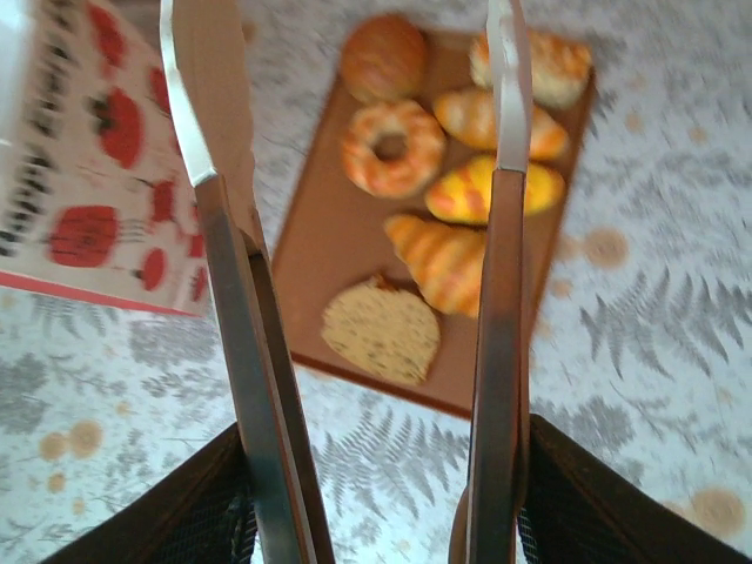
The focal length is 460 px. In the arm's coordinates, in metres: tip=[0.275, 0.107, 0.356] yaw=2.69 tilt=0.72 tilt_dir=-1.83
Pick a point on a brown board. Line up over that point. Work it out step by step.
Brown board: at (335, 246)
Spot straight below the gripper: (446, 404)
Offset right in the image ≈ -0.104 m
Offset up in the image ≈ 0.160 m
Image right, in the arm's axes = (cos(yaw), sin(yaw)) = (cos(2.69), sin(2.69)) = (-0.900, 0.436)
Image up, in the arm's axes = (-sin(yaw), cos(yaw)) = (-0.436, -0.900)
Move = offset right × image right + offset up × image up = -0.104 × (-0.900, 0.436) + 0.160 × (-0.436, -0.900) = (0.024, -0.189) m
New position = tip + move = (0.275, 0.107) + (0.024, -0.189) = (0.299, -0.082) m
Length of the move = √(0.024² + (-0.189)²) = 0.191 m
Lined up before moving (within 0.02 m)? 0.191 ≥ 0.02, so no
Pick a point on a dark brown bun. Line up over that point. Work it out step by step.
Dark brown bun: at (384, 53)
Spot straight below the gripper: (446, 404)
Offset right in the image ≈ -0.041 m
Offset up in the image ≈ 0.342 m
Image right, in the arm's axes = (cos(yaw), sin(yaw)) = (cos(2.69), sin(2.69)) = (-0.900, 0.436)
Image up, in the arm's axes = (-sin(yaw), cos(yaw)) = (-0.436, -0.900)
Move = offset right × image right + offset up × image up = -0.041 × (-0.900, 0.436) + 0.342 × (-0.436, -0.900) = (-0.112, -0.326) m
New position = tip + move = (0.275, 0.107) + (-0.112, -0.326) = (0.163, -0.219) m
Length of the move = √((-0.112)² + (-0.326)²) = 0.345 m
Lined up before moving (within 0.02 m)? 0.345 ≥ 0.02, so no
